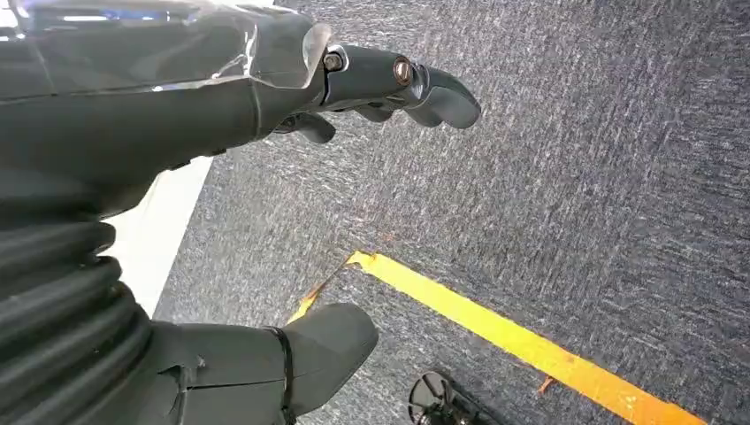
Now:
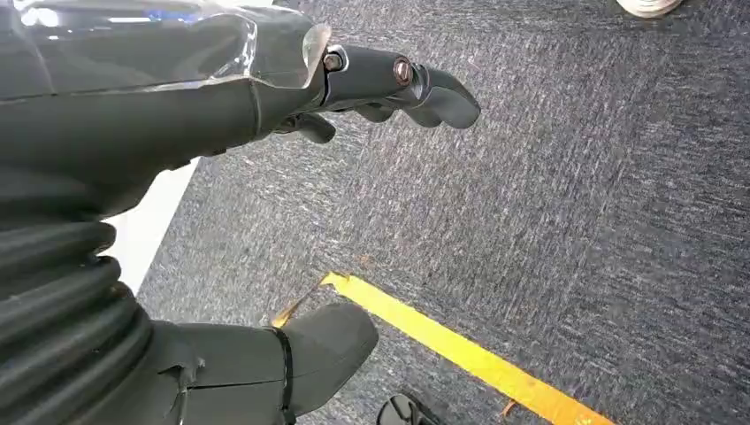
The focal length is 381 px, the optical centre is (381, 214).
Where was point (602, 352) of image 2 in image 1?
[647, 328]
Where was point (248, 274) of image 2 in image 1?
[273, 255]
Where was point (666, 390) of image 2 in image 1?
[720, 366]
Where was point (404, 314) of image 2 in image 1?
[433, 292]
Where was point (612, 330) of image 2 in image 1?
[658, 304]
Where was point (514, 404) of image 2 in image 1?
[551, 381]
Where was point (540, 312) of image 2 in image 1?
[579, 286]
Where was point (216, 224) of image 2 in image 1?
[239, 206]
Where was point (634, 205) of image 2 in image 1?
[683, 170]
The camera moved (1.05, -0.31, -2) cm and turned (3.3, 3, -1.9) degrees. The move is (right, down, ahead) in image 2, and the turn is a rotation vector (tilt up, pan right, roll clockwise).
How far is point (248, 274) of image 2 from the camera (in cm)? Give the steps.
Same point in image 1: (273, 255)
Lens distortion: small
With the camera's turn undone = (273, 255) rotated by (-3.3, -3, 1.9) degrees = (248, 274)
Parallax in x = 248 - 248 = 0 px, too small to triangulate
Depth ≈ 85.6 cm
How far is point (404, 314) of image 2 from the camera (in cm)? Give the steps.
Same point in image 1: (433, 292)
Lens distortion: small
With the camera's turn undone = (433, 292) rotated by (-3.3, -3, 1.9) degrees = (410, 316)
Parallax in x = 410 - 404 = 6 px, too small to triangulate
Depth ≈ 64.2 cm
